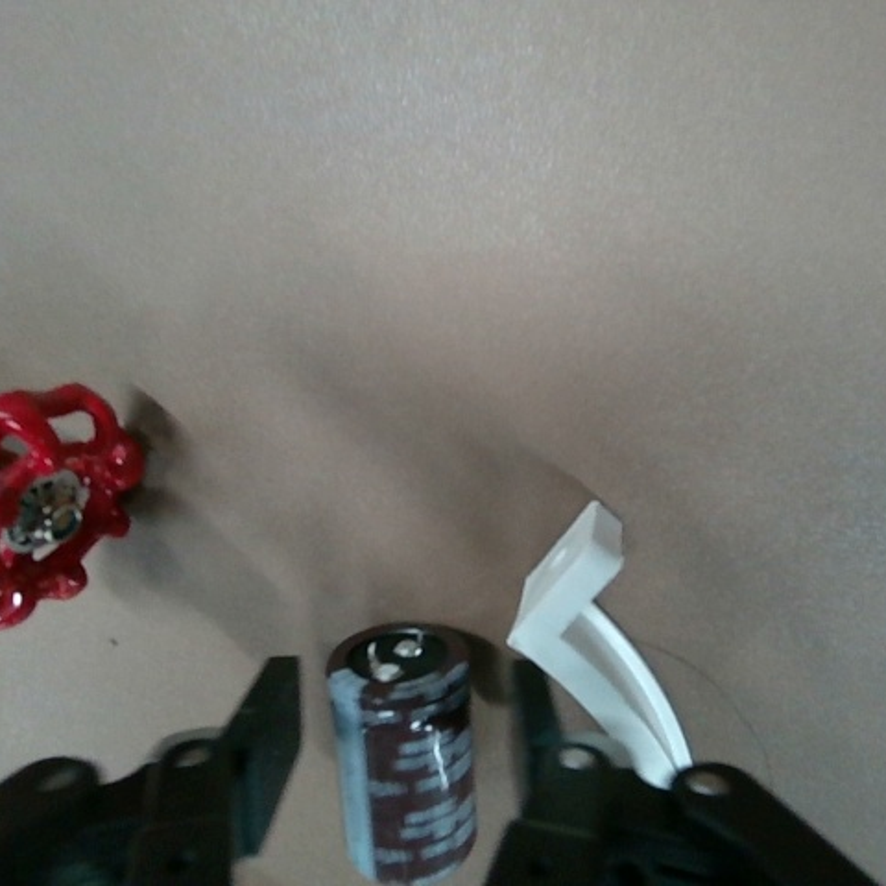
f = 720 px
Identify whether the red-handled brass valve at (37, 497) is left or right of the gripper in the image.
left
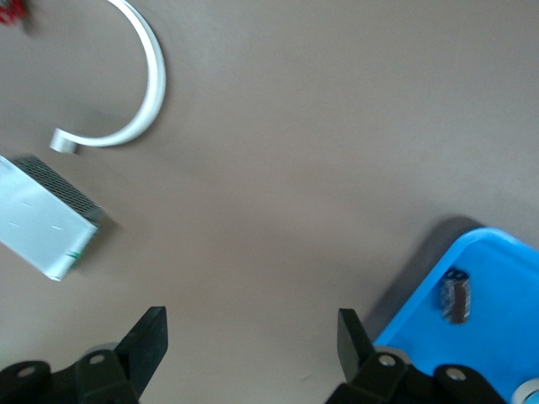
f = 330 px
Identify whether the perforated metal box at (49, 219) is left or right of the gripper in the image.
left
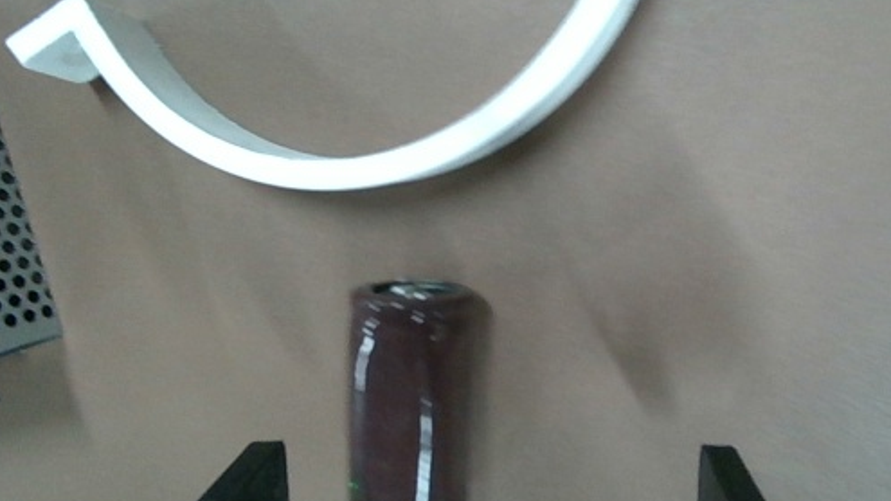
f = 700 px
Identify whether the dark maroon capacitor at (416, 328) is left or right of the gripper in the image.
left
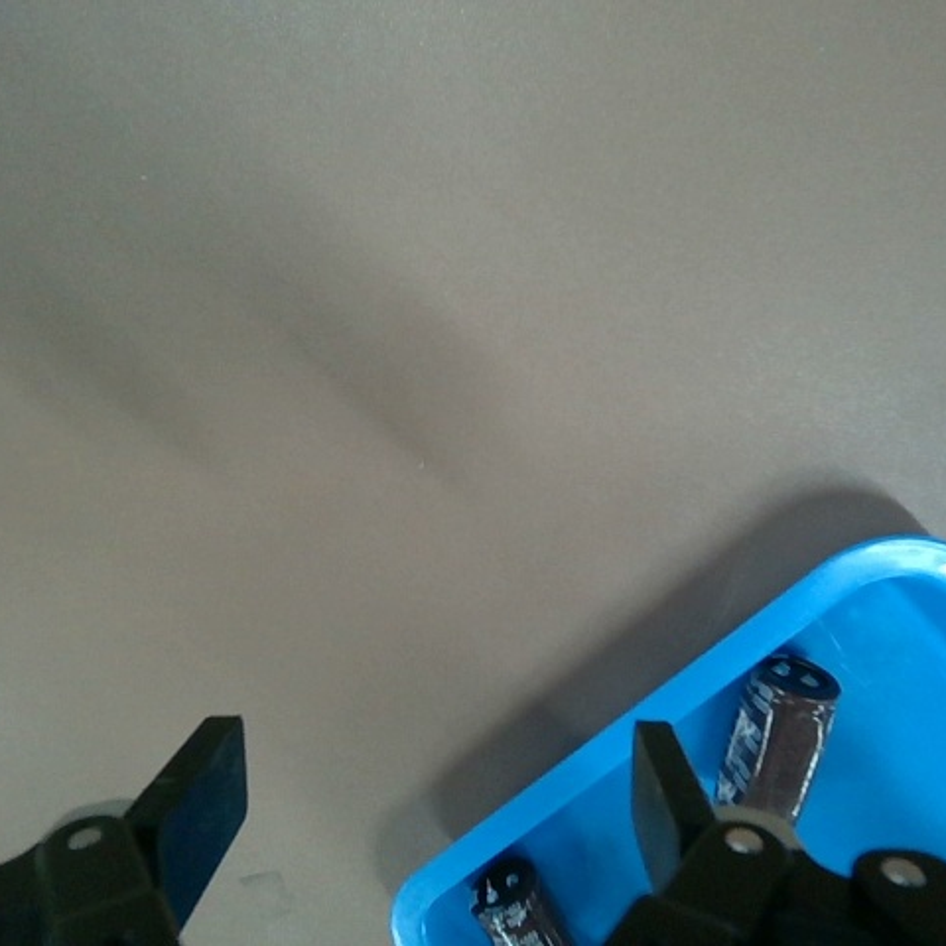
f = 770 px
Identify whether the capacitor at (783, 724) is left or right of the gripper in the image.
right
